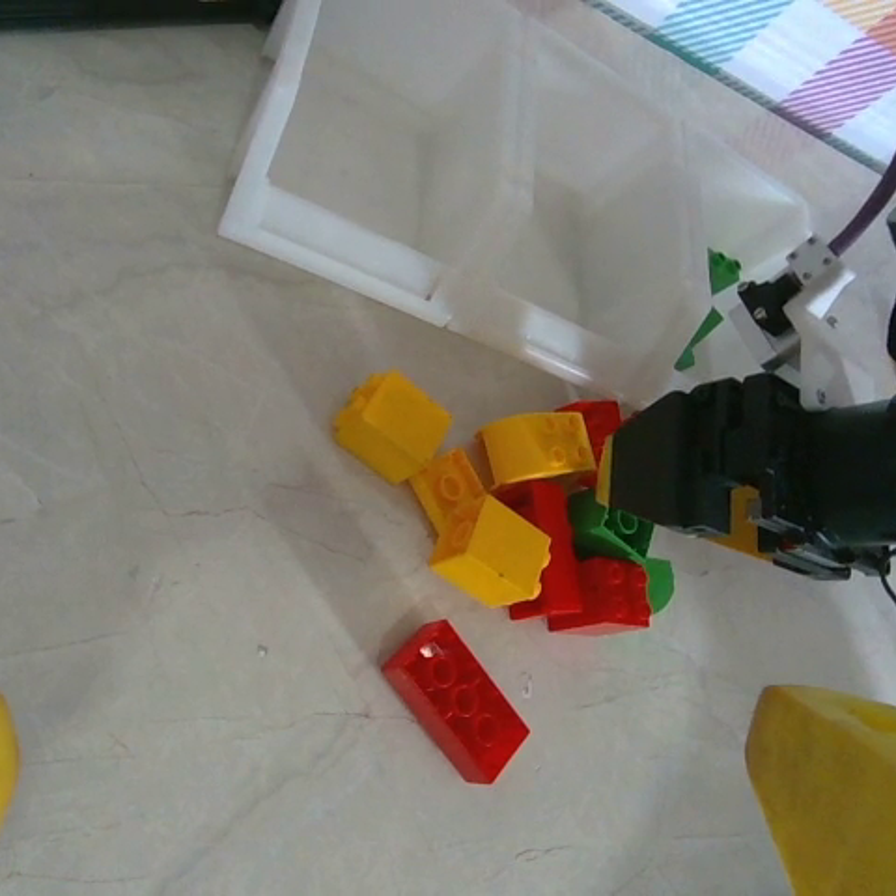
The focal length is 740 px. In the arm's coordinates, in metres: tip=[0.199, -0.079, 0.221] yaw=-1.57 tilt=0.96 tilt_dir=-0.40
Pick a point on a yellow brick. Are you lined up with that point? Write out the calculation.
Yellow brick: at (391, 424)
Spot straight below the gripper: (94, 747)
Offset right in the image: about 0.103 m
Offset up in the image: about 0.134 m
Image right, in the arm's axes = (cos(yaw), sin(yaw)) = (cos(-1.57), sin(-1.57)) = (0.001, -1.000)
Image up, in the arm's axes = (-sin(yaw), cos(yaw)) = (1.000, 0.001)
Move = offset right * image right + offset up * image up = 0.103 * (0.001, -1.000) + 0.134 * (1.000, 0.001) = (0.134, -0.103) m
Target = tip + move = (0.199, -0.079) + (0.134, -0.103) = (0.333, -0.182) m
Length of the move = sqrt(0.134^2 + (-0.103)^2) = 0.169 m
Lined up (within 0.02 m)? 0.169 >= 0.02, so no
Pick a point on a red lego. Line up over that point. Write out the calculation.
Red lego: at (452, 699)
Spot straight below the gripper: (94, 747)
Offset right in the image: about 0.138 m
Offset up in the image: about 0.019 m
Image right, in the arm's axes = (cos(yaw), sin(yaw)) = (cos(-1.57), sin(-1.57)) = (0.001, -1.000)
Image up, in the arm's axes = (-sin(yaw), cos(yaw)) = (1.000, 0.001)
Move = offset right * image right + offset up * image up = 0.138 * (0.001, -1.000) + 0.019 * (1.000, 0.001) = (0.019, -0.138) m
Target = tip + move = (0.199, -0.079) + (0.019, -0.138) = (0.218, -0.217) m
Length of the move = sqrt(0.019^2 + (-0.138)^2) = 0.139 m
Already lined up (within 0.02 m)? 0.139 >= 0.02, so no
